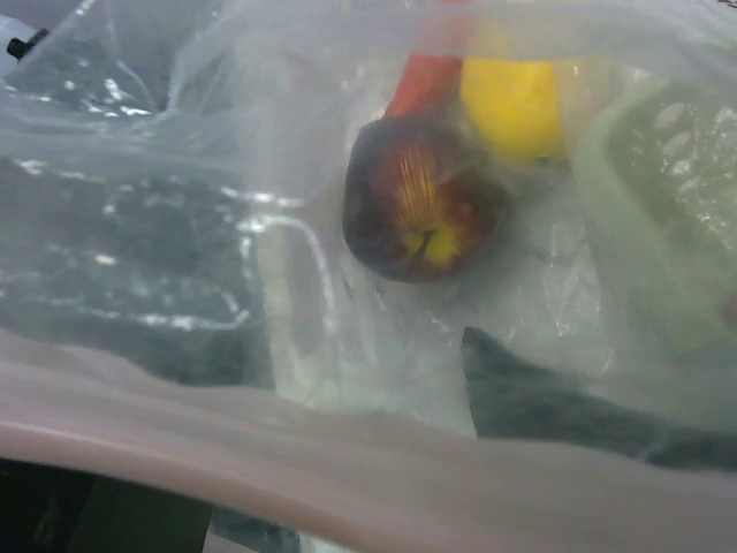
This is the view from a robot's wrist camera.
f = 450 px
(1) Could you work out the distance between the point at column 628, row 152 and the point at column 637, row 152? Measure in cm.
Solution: 0.3 cm
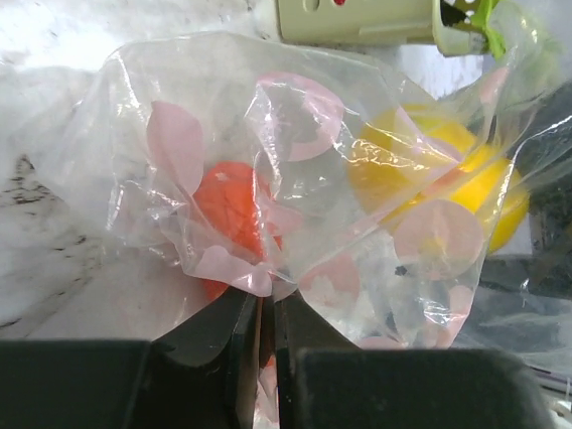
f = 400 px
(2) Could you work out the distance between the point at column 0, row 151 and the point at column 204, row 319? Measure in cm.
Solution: 7.9 cm
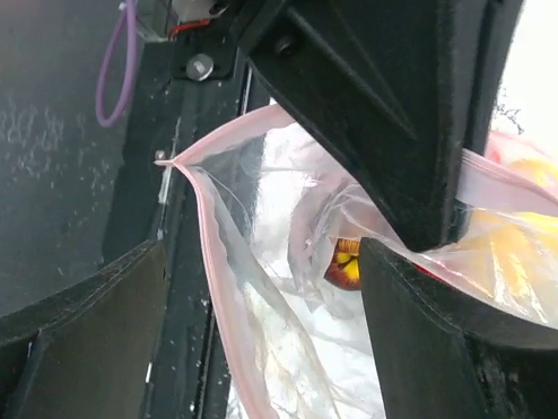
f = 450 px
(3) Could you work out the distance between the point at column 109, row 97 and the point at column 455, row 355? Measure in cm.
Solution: 49.4 cm
